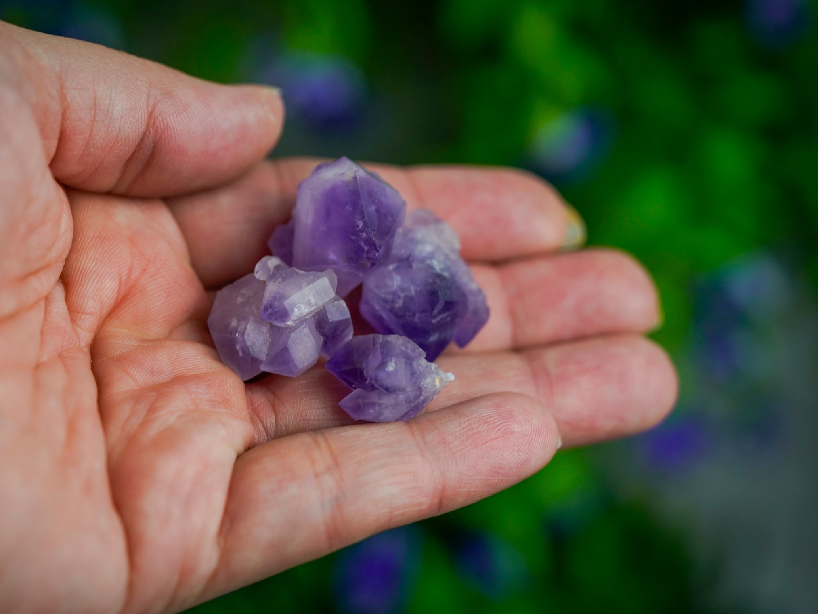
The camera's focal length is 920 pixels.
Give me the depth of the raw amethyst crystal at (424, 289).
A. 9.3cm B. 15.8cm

B

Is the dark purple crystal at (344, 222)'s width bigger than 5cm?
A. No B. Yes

A

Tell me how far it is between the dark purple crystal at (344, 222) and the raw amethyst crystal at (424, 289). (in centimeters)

1.8cm

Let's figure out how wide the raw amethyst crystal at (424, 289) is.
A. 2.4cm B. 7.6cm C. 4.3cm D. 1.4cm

A

